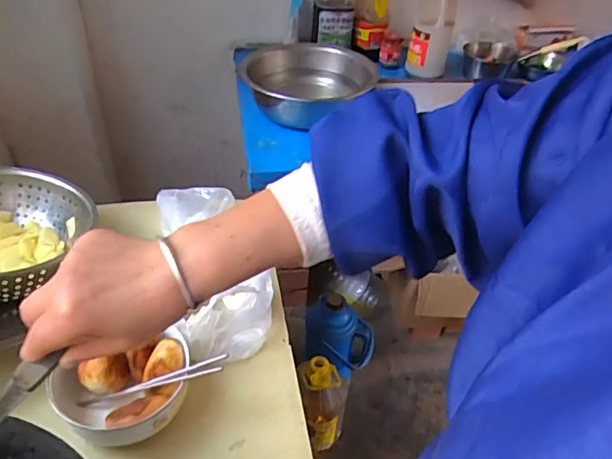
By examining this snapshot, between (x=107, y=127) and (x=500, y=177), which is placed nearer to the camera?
(x=500, y=177)

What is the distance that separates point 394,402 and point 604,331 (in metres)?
1.396

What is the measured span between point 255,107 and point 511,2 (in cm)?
94.8

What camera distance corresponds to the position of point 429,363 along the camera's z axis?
64.08 inches

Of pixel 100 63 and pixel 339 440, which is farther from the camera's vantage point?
pixel 100 63

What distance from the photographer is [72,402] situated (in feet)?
2.268

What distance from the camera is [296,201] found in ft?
1.286

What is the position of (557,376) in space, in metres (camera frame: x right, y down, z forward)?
(0.120, 0.070, 0.247)

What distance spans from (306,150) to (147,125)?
80.0 cm

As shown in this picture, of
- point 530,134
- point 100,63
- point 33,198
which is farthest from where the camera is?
point 100,63

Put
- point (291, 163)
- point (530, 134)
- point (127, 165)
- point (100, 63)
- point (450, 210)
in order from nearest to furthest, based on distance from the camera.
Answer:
point (530, 134)
point (450, 210)
point (291, 163)
point (100, 63)
point (127, 165)

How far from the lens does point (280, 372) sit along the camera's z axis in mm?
775

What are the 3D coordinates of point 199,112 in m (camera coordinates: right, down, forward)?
(-0.373, -0.407, 1.819)

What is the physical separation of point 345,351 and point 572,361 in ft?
3.874

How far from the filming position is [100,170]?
1.664m

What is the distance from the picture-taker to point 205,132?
6.163 feet

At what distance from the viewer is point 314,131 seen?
15.58 inches

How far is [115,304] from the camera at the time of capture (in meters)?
0.348

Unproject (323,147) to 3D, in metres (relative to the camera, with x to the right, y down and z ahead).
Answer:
(0.013, -0.061, 0.388)

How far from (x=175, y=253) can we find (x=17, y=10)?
125.1cm

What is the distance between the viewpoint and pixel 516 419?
0.248 m

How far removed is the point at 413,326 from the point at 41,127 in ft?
4.143

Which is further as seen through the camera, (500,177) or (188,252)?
(188,252)
